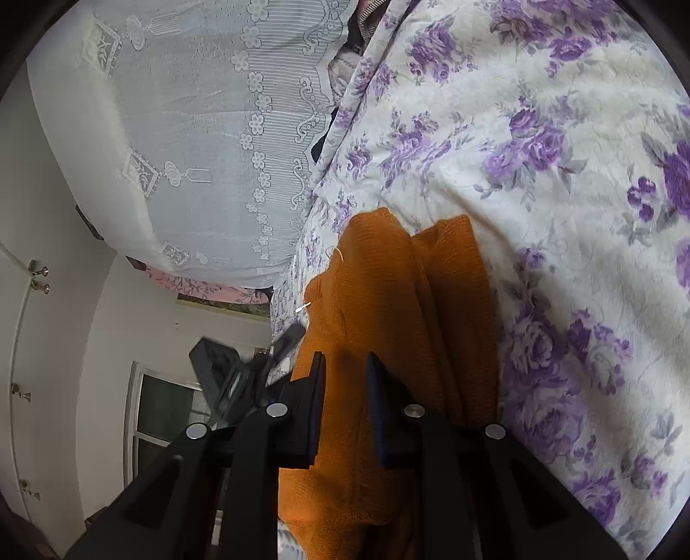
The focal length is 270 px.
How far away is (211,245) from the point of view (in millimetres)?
909

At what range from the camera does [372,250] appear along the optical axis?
0.384ft

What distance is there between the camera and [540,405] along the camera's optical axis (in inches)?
2.38

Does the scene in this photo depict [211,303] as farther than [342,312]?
Yes

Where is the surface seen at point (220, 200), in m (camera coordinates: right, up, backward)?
(-0.383, 0.280, -0.695)

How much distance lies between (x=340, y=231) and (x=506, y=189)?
267 millimetres

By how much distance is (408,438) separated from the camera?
0.068 metres

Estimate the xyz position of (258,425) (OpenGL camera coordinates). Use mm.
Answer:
(-27, -40, -70)

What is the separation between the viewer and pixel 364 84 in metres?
0.218

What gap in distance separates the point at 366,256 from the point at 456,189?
0.053m

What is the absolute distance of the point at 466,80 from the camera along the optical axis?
0.323 feet

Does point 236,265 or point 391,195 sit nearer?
point 391,195

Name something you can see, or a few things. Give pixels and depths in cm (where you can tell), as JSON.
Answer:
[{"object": "folded orange knit garment", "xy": [388, 328], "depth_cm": 10.2}, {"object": "floral bedspread", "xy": [561, 129]}]

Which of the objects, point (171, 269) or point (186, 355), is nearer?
point (171, 269)

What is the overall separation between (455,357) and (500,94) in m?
0.120

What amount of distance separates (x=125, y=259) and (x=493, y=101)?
242.9cm

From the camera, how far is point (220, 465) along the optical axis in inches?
2.38

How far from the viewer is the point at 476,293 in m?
0.092
